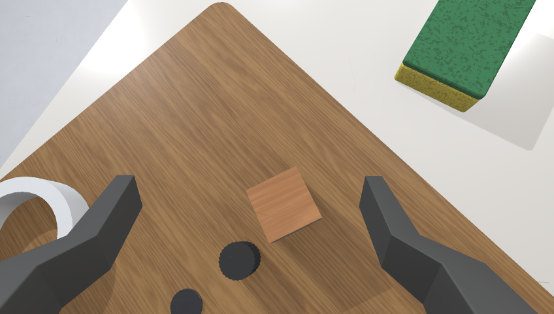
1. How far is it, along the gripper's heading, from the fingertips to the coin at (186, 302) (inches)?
The gripper's remaining advance to be level with the coin at (186, 302) is 2.3 inches.
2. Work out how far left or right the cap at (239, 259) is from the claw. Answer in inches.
The side offset from the fingertips to the cap at (239, 259) works out to 0.6 inches left.
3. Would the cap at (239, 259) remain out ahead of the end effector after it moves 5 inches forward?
no
